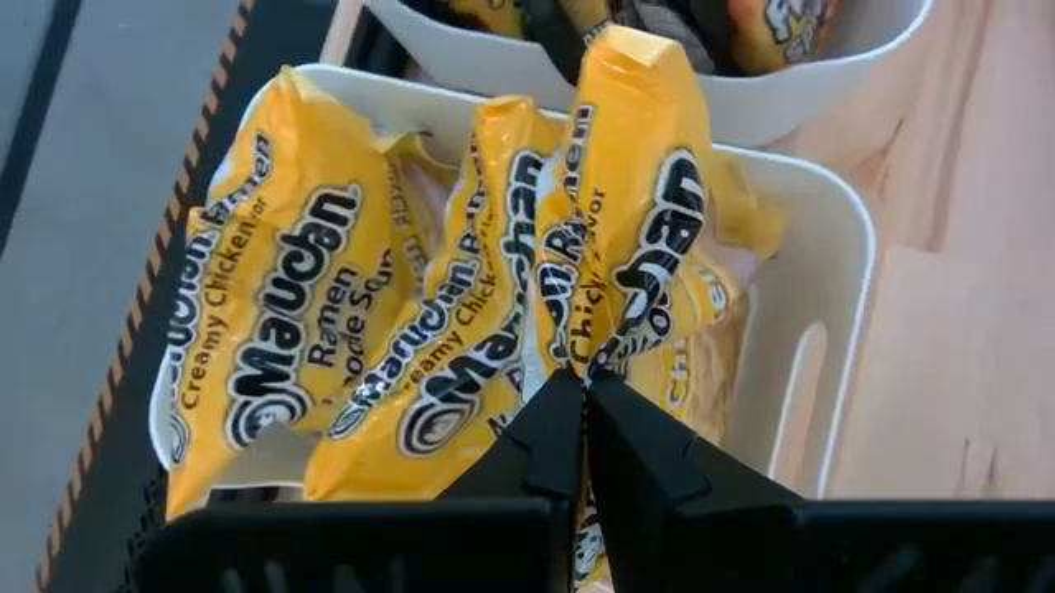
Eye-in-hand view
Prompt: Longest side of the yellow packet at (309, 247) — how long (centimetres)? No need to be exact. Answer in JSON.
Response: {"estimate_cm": 12}

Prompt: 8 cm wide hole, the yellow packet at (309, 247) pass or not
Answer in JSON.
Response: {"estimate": true}

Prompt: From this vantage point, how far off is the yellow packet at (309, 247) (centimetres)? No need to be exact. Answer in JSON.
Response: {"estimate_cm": 15}

